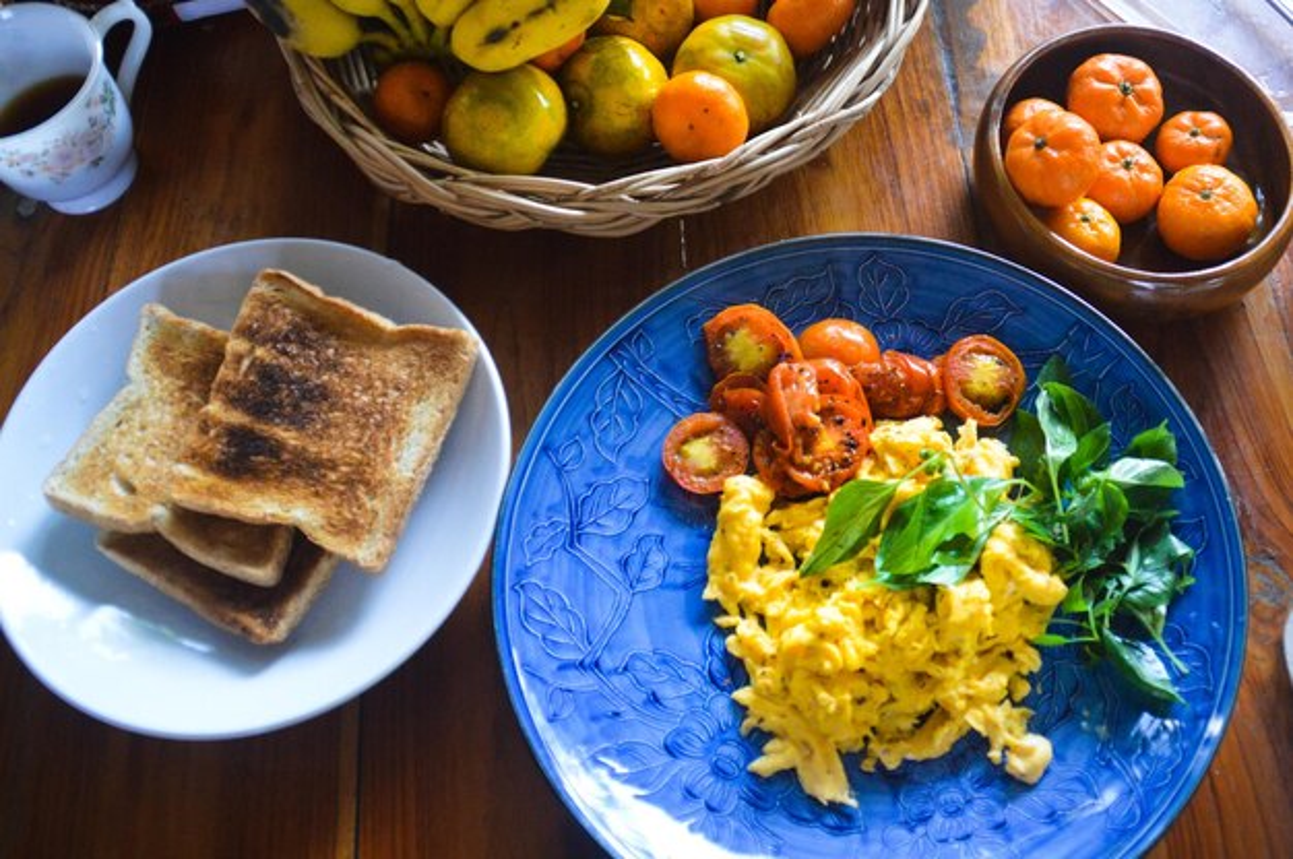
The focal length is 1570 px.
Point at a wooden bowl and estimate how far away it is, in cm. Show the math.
Location: (1139, 240)
Opposite edges: (986, 112), (1291, 236)
Apparent span = sqrt((1291 - 986)**2 + (236 - 112)**2) = 329 px
Real span ~ 15.0 cm
Distance = focal length * real span / apparent span = 1570 * 15.0 / 329 = 71.6 cm
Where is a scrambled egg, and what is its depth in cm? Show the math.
Location: (878, 632)
Opposite edges: (709, 587), (1035, 670)
Apparent span = sqrt((1035 - 709)**2 + (670 - 587)**2) = 336 px
Real span ~ 13.2 cm
Distance = focal length * real span / apparent span = 1570 * 13.2 / 336 = 61.7 cm
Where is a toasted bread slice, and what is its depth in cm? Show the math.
Location: (323, 420)
Opposite edges: (191, 508), (463, 331)
Apparent span = sqrt((463 - 191)**2 + (508 - 331)**2) = 325 px
Real span ~ 13.4 cm
Distance = focal length * real span / apparent span = 1570 * 13.4 / 325 = 64.7 cm
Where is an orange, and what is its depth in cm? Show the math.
Location: (505, 120)
Opposite edges: (445, 139), (564, 102)
Apparent span = sqrt((564 - 445)**2 + (139 - 102)**2) = 125 px
Real span ~ 5.3 cm
Distance = focal length * real span / apparent span = 1570 * 5.3 / 125 = 66.6 cm
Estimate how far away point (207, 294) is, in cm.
68.1
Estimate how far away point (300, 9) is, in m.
0.645
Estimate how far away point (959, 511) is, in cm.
61.5
